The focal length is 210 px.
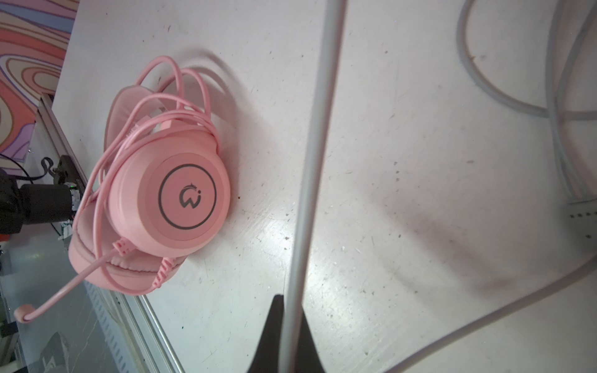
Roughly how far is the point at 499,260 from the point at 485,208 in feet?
0.099

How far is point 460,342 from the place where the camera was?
13.7cm

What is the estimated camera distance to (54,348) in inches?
16.98

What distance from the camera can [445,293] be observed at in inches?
5.53

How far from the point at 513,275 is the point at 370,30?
183mm

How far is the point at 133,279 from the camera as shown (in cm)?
17.7

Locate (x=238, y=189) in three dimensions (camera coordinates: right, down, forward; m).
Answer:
(-0.052, 0.004, 0.222)

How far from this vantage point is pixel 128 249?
0.155 meters

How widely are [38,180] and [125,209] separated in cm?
51.7

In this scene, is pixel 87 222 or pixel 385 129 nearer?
pixel 385 129

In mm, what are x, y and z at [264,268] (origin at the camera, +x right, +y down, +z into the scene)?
(-23, 77, 207)

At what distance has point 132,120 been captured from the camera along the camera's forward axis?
0.187m

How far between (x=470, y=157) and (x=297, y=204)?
12.8cm

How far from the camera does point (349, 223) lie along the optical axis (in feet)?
0.557

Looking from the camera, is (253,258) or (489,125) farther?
(253,258)

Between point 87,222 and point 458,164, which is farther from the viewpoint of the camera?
point 87,222

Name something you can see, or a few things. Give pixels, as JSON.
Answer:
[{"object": "grey cable", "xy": [318, 129]}]

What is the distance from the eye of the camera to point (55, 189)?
1.183 ft
